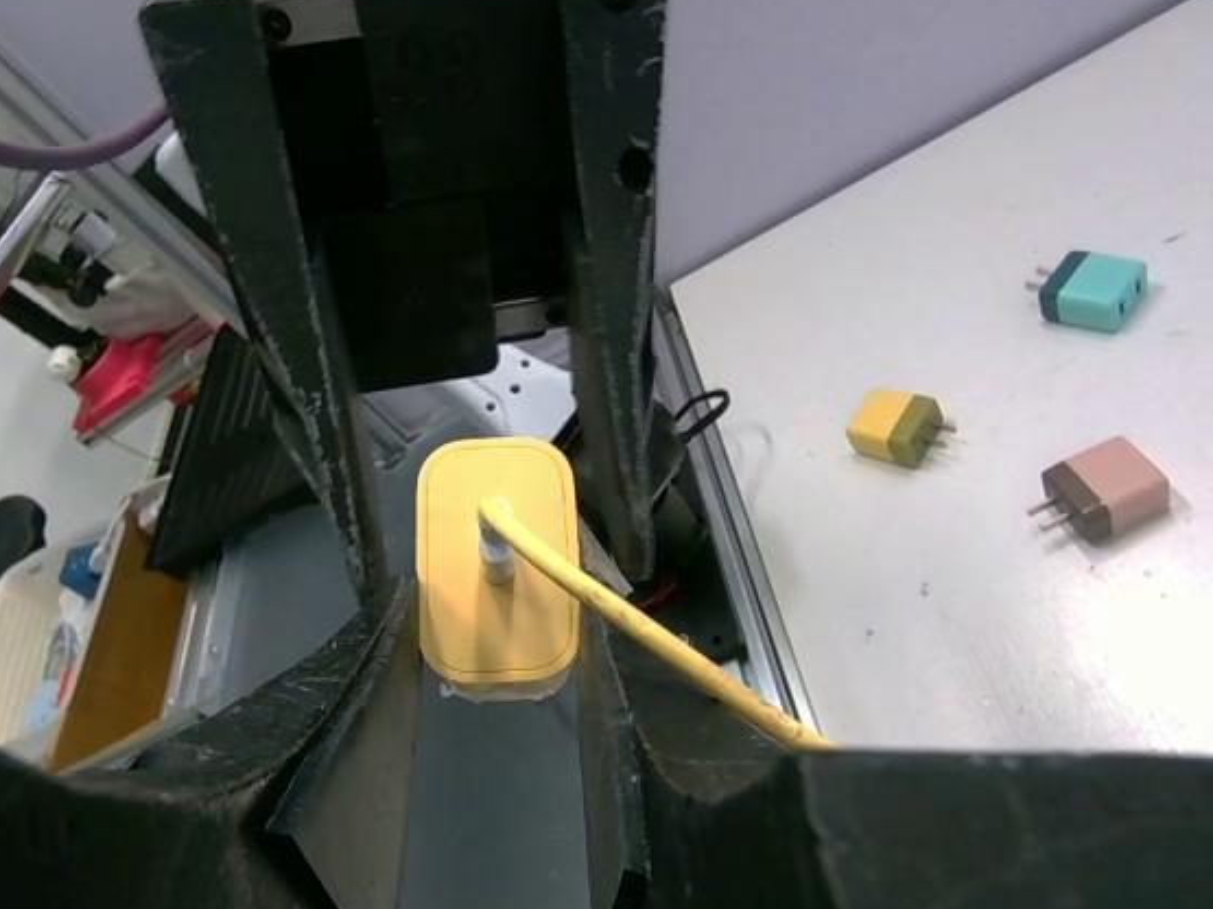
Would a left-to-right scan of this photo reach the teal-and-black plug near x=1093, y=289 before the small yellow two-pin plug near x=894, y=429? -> no
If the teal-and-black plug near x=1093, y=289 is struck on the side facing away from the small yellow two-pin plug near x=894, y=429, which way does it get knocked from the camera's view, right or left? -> left
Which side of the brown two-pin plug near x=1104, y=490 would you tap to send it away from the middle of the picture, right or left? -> left
